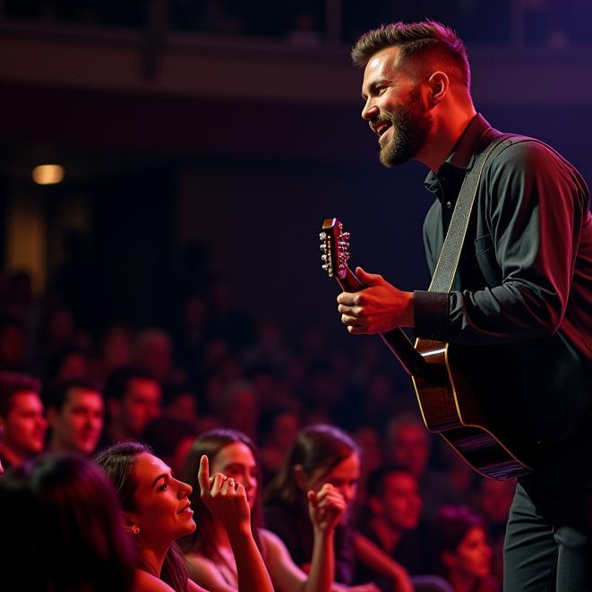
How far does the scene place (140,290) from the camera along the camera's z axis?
12.1 meters

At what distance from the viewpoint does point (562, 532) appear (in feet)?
8.23

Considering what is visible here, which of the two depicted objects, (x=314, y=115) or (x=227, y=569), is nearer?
(x=227, y=569)

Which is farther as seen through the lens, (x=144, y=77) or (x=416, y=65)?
(x=144, y=77)

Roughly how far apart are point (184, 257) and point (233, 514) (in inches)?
322

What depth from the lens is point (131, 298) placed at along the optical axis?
12131 mm

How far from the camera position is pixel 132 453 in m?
2.99

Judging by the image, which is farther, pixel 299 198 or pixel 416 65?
pixel 299 198

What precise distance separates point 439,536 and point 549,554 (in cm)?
288

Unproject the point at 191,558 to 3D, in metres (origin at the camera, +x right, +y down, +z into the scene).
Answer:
(-0.30, 0.75, 3.84)

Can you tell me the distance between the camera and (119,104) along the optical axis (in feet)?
32.7

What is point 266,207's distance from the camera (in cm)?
1195

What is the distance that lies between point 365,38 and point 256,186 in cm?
920

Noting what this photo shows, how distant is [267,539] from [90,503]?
257 centimetres

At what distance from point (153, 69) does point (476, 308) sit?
25.6 feet

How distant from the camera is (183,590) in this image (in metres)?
3.13

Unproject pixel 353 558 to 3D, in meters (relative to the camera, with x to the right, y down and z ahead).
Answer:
(0.21, 0.94, 4.81)

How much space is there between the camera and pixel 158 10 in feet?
32.2

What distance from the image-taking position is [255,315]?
11779mm

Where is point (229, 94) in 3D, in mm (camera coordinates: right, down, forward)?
(-508, -1543, 10254)

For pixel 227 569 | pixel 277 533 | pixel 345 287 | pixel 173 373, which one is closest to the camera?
pixel 345 287

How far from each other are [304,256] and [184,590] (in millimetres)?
8955

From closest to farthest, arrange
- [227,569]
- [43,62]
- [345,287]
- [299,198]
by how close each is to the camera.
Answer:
[345,287] → [227,569] → [43,62] → [299,198]
